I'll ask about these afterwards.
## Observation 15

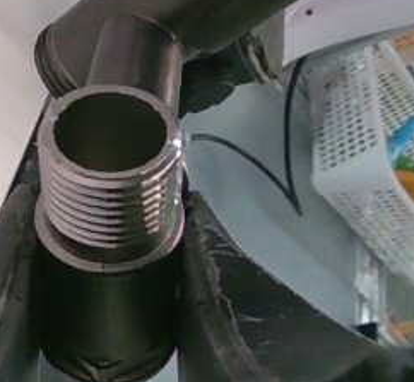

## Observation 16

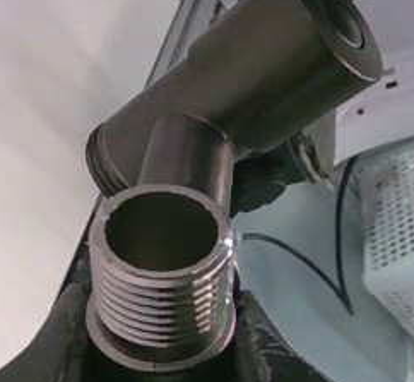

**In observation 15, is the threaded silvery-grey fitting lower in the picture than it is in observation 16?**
no

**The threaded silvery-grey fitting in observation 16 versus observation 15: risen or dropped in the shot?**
dropped

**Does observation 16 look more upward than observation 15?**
yes

